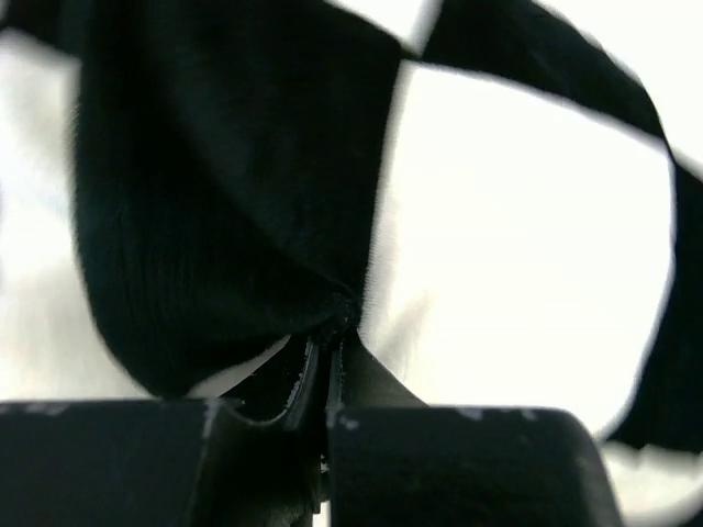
> Where along the depth axis is point (x=368, y=363), counting from the camera, in millimetres? Just the number.
96
> Depth to point (x=19, y=504), please. Give it in millimetres. Just the number.
29
> Which is the closer of the two, point (x=304, y=387) or point (x=406, y=500)?
point (x=406, y=500)
> How far away does point (x=328, y=382) sit from the point where this was shot, in millimetres? Just the number.
87
